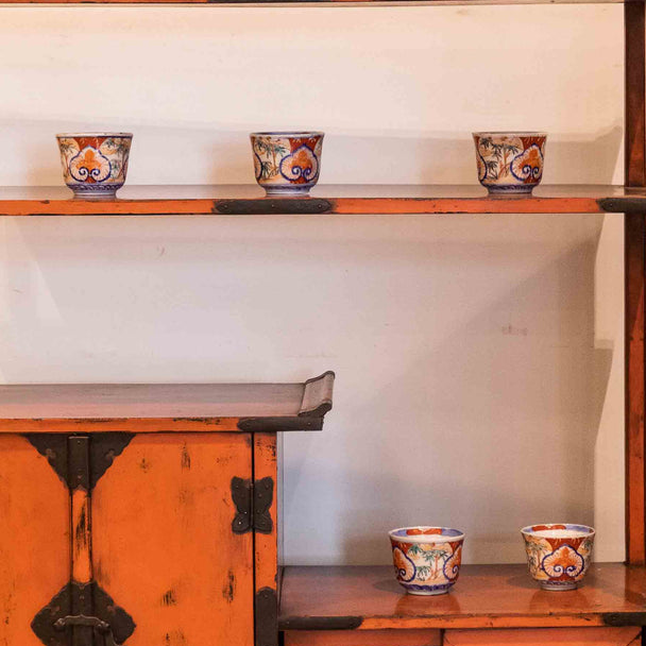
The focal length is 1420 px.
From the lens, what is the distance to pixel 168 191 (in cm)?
252

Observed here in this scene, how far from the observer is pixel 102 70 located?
8.94ft

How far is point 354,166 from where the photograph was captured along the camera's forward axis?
274 centimetres

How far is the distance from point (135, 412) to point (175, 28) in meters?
0.82

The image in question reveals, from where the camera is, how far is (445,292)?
9.09 feet

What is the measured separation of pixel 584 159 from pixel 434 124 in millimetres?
296

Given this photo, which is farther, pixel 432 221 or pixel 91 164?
pixel 432 221

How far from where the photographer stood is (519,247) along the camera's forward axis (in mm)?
2768

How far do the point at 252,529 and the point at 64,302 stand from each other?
0.72 metres

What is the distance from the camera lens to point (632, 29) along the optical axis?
2.51m

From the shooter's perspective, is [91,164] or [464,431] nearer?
[91,164]

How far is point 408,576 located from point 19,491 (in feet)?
2.20

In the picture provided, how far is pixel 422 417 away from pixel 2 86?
1.03 m

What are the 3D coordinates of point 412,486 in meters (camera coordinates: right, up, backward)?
(0.18, -0.32, -2.80)

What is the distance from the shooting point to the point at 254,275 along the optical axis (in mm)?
2759

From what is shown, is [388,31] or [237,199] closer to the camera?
[237,199]

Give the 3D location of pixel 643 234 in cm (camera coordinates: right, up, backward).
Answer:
(56, 15, -252)

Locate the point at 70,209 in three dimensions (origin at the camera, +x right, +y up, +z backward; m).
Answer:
(-0.40, 0.18, -2.23)

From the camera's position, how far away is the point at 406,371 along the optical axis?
9.12ft

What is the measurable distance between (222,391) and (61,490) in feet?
1.35

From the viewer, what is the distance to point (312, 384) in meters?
2.60
